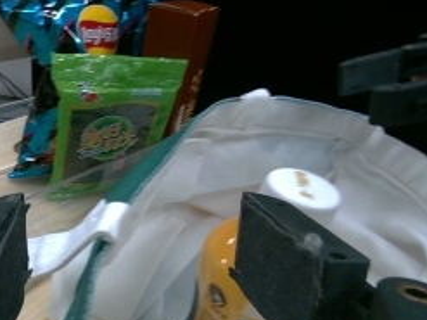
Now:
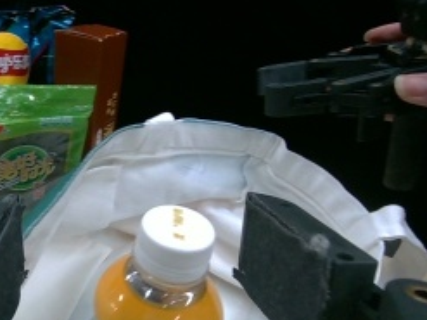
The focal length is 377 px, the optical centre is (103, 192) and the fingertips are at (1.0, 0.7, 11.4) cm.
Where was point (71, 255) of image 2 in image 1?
[149, 226]
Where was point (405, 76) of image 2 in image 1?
out of view
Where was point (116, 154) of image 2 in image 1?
[209, 127]
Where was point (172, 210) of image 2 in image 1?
[293, 173]
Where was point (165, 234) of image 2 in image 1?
[291, 193]
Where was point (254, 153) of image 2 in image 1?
[345, 136]
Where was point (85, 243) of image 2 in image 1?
[160, 215]
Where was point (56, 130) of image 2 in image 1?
[144, 102]
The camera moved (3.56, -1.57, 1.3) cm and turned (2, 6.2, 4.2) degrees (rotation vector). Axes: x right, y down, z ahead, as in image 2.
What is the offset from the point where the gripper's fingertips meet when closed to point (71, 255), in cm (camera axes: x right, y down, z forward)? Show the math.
Same point in image 1: (149, 226)
Lens distortion: small
With the camera's turn undone = (149, 226) rotated by (-2, -6.2, -4.2) degrees = (111, 237)
Disparity in x = 111 - 71 = 40 px
Pixels from centre = 111 - 103 = 8 px
Depth = (focal length × move right - pixels from centre × move ahead) / disparity = (377 × 3.56 - 8 × 1.3) / 40 = (1342.12 - 10.4) / 40 = 1331.72 / 40 = 33.3 cm
Right of the camera = (x - centre x) × depth / focal length = (71 - 103) × 33.3 / 377 = -2.8 cm
Down from the camera = (y - centre y) × depth / focal length = (255 - 192) × 33.3 / 377 = 5.6 cm
From the fingertips = (right, down, depth) - fingertips = (-2.8, 5.6, 33.3) - (1.0, 0.7, 11.4) = (-3.8, 4.9, 21.9) cm
Is that point where the fingertips would close? no
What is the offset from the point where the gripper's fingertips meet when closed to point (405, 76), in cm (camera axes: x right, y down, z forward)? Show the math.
Same point in image 1: out of view, so can't triangulate
Depth ≈ 23.2 cm
Right of the camera ≈ 18.8 cm
Down from the camera ≈ -7.2 cm
From the fingertips = (right, down, depth) - fingertips = (18.8, -7.2, 23.2) - (1.0, 0.7, 11.4) = (17.8, -7.9, 11.8) cm
Is that point where the fingertips would close? no
